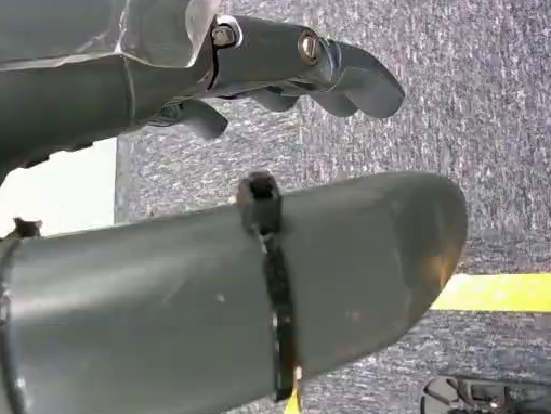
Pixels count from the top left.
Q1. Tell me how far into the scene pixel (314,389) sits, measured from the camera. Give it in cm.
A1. 67.9 centimeters

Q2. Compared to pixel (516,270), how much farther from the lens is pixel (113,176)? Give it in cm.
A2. 56.8 centimeters

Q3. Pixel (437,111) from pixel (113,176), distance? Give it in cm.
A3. 76.2 centimeters

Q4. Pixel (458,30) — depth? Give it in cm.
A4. 58.7 centimeters

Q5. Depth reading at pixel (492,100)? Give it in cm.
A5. 55.1 centimeters

